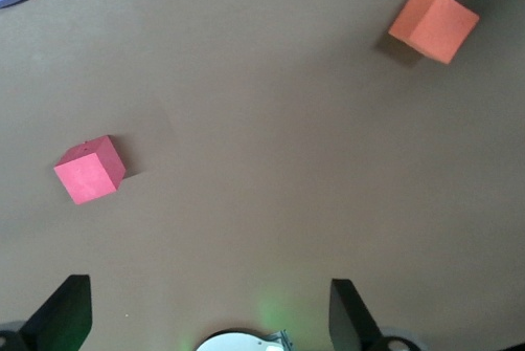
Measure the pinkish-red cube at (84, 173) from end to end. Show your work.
Physical size ≈ 7.8 cm
Opposite edges: (64, 185), (118, 156)
Size in pixels = sqrt((118 - 64)^2 + (185 - 156)^2) = 61 px
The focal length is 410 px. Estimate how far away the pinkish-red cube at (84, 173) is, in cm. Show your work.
Distance from the camera = focal length * physical size / size in pixels = 410 * 7.8 / 61 = 52.4 cm
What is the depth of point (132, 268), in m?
0.641
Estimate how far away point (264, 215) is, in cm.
61.3
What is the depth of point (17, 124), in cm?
54.3
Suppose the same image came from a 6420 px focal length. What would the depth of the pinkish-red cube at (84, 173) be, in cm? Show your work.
Distance from the camera = focal length * physical size / size in pixels = 6420 * 7.8 / 61 = 820.9 cm
